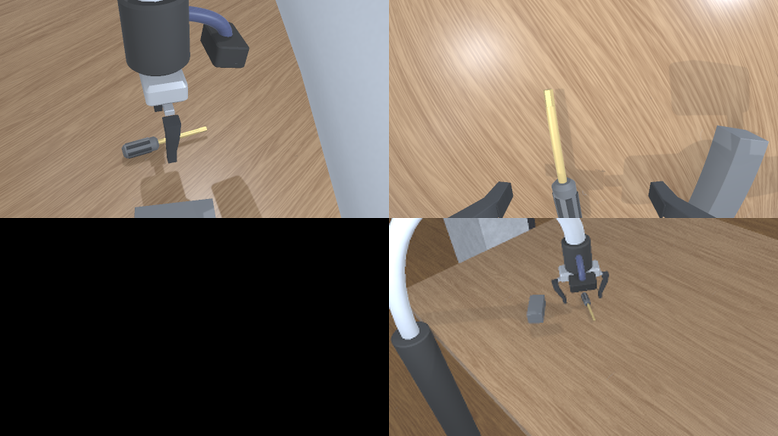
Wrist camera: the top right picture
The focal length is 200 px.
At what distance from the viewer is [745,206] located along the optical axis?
0.148m

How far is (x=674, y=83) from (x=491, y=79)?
12.3 cm

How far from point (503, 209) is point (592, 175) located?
6.9 centimetres

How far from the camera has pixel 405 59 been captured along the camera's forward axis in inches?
4.64

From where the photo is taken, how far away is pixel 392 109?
0.128 metres

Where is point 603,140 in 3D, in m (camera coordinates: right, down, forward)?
(0.014, 0.021, 0.131)

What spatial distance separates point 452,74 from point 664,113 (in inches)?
6.01

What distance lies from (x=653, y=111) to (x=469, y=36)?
0.449 ft

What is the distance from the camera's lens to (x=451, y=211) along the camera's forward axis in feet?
0.497

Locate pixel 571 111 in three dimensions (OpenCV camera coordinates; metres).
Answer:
(-0.007, 0.002, 0.127)

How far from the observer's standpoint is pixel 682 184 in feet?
0.457

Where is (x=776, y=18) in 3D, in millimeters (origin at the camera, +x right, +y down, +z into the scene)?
(177, -84, 105)

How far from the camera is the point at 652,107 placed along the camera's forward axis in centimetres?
12.5

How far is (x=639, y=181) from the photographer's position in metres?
0.138

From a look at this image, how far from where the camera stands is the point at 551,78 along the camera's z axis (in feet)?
0.400

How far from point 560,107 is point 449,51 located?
0.094 m

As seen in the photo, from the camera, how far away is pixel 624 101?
0.409ft

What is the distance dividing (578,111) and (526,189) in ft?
0.247
